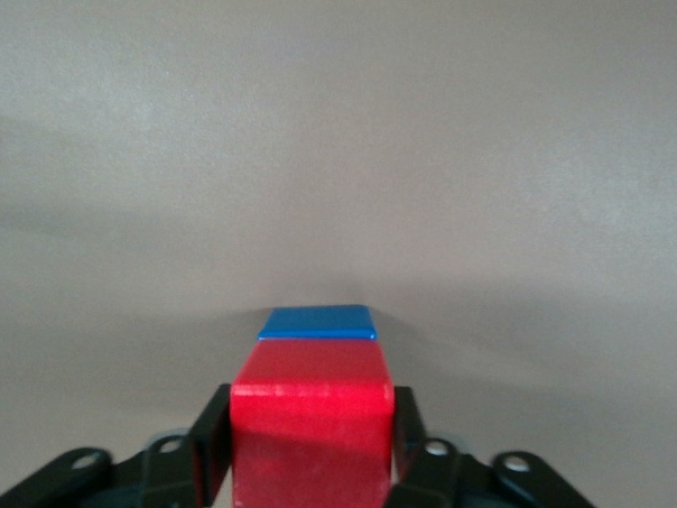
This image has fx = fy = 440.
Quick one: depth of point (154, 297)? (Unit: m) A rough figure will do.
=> I'd say 0.22m.
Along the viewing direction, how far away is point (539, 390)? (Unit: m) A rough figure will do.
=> About 0.23m from the camera.
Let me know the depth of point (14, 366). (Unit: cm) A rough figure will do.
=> Approximately 23cm.
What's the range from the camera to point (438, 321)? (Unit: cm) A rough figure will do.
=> Close to 23cm.
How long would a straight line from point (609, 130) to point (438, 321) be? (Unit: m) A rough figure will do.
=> roughly 0.13m
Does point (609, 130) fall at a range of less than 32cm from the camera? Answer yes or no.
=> Yes.
